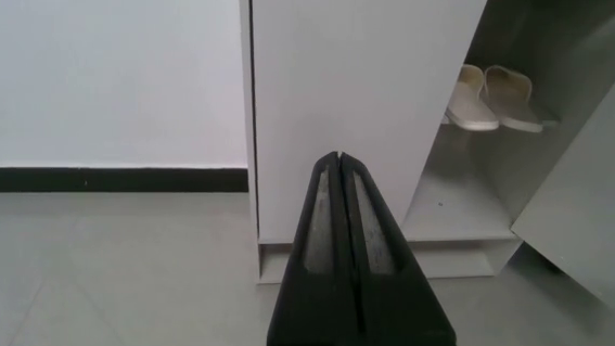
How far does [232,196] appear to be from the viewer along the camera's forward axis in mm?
828

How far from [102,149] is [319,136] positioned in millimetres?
543

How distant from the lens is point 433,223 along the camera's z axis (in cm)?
63.5

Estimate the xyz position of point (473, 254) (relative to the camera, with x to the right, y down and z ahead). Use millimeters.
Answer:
(346, 169, 731)

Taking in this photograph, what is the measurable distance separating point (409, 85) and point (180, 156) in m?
0.542

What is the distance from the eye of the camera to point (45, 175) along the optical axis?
30.20 inches

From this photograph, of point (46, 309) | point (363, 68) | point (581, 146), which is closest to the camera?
point (363, 68)

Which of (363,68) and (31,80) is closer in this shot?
(363,68)

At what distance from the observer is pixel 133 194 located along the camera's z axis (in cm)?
81.3

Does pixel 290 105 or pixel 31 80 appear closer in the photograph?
pixel 290 105

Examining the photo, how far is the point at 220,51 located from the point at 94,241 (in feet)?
1.501

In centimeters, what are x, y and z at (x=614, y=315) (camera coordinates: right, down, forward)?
(59.6, 27.6, 67.4)

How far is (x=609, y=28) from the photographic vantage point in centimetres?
46.4

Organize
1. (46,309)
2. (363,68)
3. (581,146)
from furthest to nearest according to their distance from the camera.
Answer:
(46,309), (581,146), (363,68)

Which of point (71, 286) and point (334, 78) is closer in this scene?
point (334, 78)

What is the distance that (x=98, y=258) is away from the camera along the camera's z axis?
27.15 inches

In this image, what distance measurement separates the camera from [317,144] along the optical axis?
0.439 m

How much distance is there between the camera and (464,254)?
728 mm

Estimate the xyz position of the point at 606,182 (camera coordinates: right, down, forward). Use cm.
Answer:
(40.9, 1.3, 47.7)

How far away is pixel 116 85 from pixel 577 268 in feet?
2.751

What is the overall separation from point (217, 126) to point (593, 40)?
2.074ft

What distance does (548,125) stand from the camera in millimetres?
541

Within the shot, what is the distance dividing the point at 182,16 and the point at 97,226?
1.525 ft
